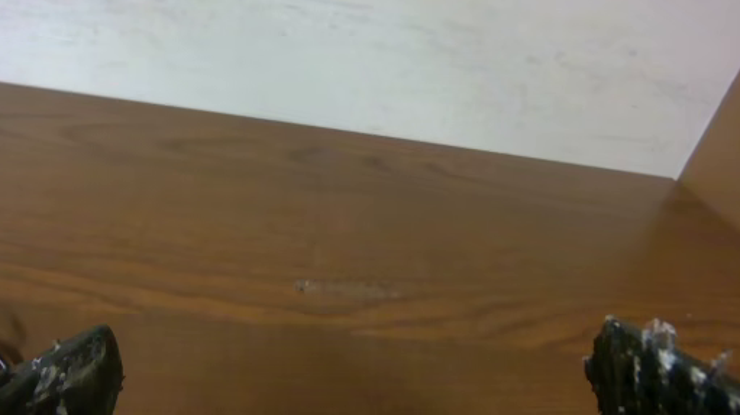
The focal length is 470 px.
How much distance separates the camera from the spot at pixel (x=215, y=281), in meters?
approximately 0.338 meters
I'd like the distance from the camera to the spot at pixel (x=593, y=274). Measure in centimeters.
approximately 44.2 centimeters
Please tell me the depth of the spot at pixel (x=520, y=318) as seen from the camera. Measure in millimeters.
approximately 371 millimeters
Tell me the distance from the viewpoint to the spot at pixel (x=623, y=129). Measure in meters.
approximately 0.644 meters
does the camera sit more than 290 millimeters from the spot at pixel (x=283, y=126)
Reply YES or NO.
YES
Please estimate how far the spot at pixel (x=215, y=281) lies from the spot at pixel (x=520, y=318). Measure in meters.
approximately 0.234 meters
